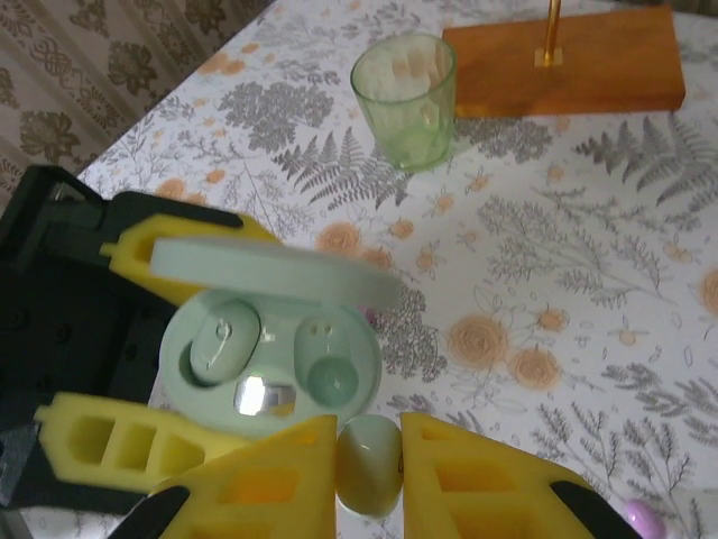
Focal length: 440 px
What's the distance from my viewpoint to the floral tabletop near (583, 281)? It's about 317 mm away.
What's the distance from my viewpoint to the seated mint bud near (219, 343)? It's about 113 mm away.
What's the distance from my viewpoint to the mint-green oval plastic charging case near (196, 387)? It's about 114 mm away.
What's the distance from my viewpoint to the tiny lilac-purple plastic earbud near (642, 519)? It's about 232 mm away.
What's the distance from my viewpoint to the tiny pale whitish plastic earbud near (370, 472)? It's about 85 mm away.
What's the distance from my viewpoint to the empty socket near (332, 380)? It's about 119 mm away.
